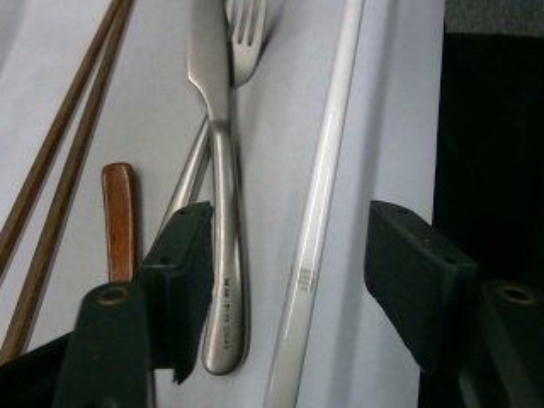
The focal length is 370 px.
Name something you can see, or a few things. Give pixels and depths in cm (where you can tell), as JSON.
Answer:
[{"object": "long white chopstick", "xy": [322, 196]}, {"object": "fork", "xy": [245, 33], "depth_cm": 19.8}, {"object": "steel knife", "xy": [218, 179], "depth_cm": 17.2}, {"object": "brown wooden handle", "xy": [118, 218], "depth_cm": 16.9}]

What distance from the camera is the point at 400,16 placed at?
204 millimetres

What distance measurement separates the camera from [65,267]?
170 millimetres

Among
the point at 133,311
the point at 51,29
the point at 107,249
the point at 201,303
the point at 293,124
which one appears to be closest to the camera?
the point at 133,311

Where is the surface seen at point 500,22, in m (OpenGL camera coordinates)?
(0.611, 0.485, -1.000)

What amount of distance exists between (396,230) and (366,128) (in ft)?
0.355

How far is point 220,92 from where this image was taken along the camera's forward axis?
182 mm

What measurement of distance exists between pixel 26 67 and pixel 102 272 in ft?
0.423

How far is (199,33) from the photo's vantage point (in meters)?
0.191

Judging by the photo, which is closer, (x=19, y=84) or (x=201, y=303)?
(x=201, y=303)

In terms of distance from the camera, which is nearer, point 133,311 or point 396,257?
point 133,311

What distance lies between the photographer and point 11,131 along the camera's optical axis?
191mm

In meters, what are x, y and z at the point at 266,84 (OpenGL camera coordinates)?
(-0.003, 0.063, -0.194)

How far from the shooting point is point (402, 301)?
0.086m

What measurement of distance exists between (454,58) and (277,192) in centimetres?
17.7

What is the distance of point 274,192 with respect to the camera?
17.7cm

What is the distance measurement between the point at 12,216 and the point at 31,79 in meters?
0.080

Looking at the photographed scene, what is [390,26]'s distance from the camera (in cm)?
20.2
